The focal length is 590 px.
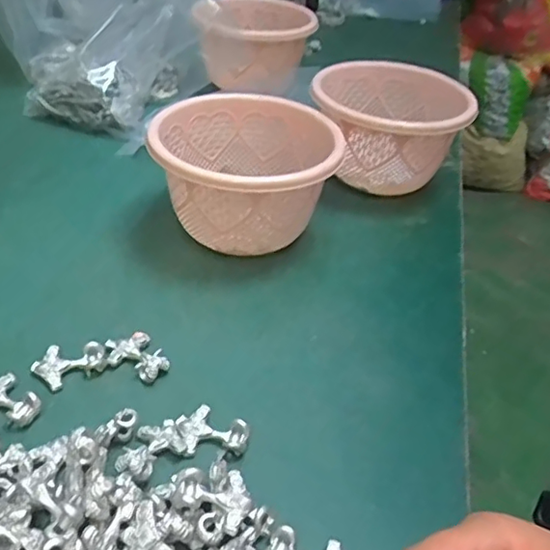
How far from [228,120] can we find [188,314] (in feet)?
0.603

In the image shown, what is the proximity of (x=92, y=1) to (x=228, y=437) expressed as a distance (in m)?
0.594

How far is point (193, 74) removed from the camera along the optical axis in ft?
2.188

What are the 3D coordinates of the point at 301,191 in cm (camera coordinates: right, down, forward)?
(1.9, -5.9, 41.7)

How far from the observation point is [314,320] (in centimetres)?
41.8

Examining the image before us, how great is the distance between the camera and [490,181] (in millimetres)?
2329

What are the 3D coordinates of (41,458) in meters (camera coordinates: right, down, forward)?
(-0.123, 0.096, 0.308)

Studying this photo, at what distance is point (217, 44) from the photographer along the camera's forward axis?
649 mm

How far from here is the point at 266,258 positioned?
47.5 cm

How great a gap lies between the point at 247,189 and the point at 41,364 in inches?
6.79

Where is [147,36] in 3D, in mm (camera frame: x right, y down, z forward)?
(-137, -257, 632)

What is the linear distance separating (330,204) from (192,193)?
170 millimetres

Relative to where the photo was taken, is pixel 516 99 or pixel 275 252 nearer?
pixel 275 252

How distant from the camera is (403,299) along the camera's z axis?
44.2cm

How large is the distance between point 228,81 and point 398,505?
0.539 meters

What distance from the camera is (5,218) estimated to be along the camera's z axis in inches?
19.32

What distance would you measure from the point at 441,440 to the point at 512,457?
1006mm

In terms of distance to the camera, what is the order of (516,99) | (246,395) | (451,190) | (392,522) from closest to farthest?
(392,522) → (246,395) → (451,190) → (516,99)

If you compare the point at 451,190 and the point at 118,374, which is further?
the point at 451,190

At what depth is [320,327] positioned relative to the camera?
409mm

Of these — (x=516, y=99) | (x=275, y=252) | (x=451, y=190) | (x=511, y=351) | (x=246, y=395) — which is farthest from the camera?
(x=516, y=99)

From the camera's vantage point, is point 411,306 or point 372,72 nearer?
point 411,306

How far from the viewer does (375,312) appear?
0.426 m
